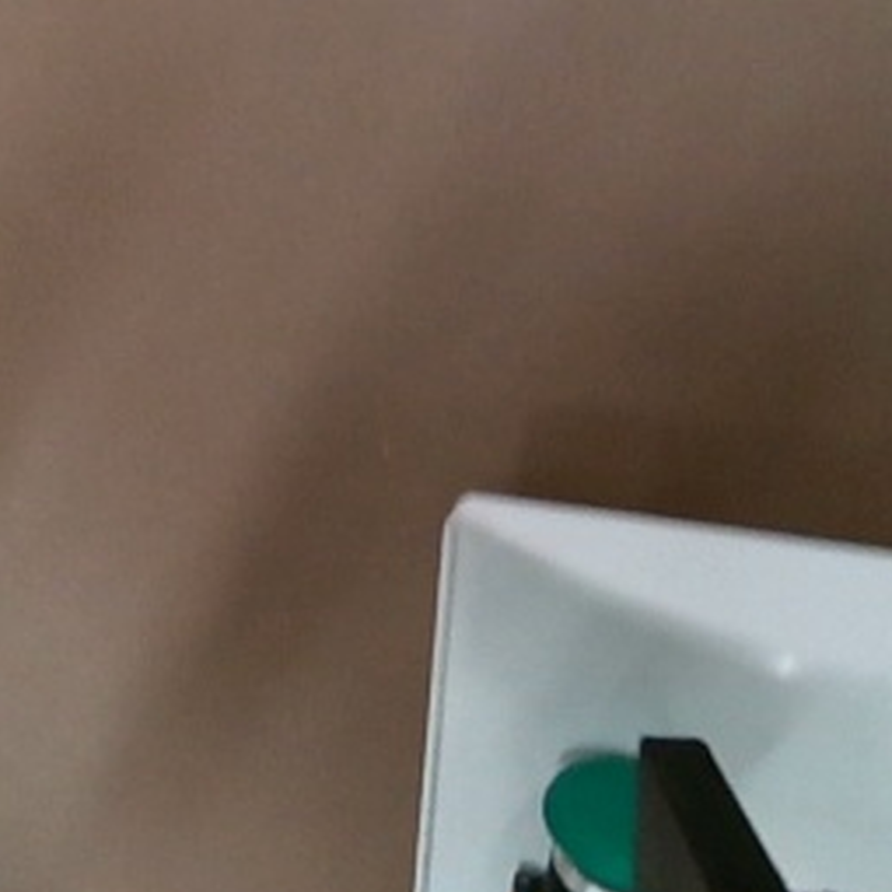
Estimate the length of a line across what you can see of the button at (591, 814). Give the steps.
True size ≈ 2.9 cm
Edge pixels: (591, 753), (591, 890)
Apparent size = 890 − 753 = 137 px
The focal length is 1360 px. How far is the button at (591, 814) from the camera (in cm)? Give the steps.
Depth = focal length × true size / apparent size = 1360 × 2.9 / 137 = 28.8 cm
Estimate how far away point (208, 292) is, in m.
0.39
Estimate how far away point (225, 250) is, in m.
0.38
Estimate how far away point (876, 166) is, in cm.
34.1
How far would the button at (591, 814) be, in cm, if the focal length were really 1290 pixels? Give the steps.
Depth = focal length × true size / apparent size = 1290 × 2.9 / 137 = 27.3 cm
